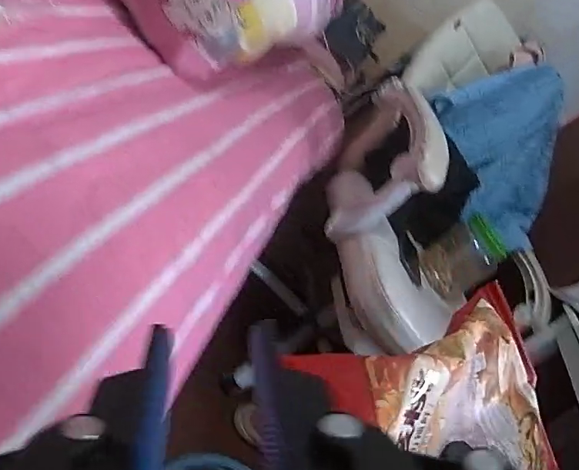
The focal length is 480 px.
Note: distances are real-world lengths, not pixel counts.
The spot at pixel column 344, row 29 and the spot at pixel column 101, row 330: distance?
approximately 131.8 cm
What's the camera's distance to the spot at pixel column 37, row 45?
approximately 41.7 cm
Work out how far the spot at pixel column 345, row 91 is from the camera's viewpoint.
approximately 143.8 cm
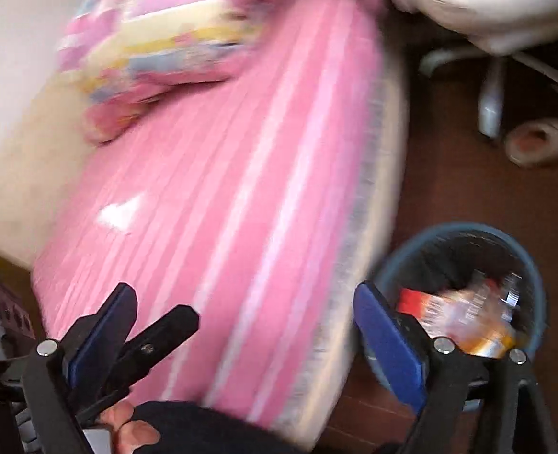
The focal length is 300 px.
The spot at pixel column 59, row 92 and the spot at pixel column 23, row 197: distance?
approximately 78.0 cm
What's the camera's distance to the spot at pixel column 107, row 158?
approximately 128.4 cm
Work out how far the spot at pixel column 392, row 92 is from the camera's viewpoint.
approximately 64.3 cm
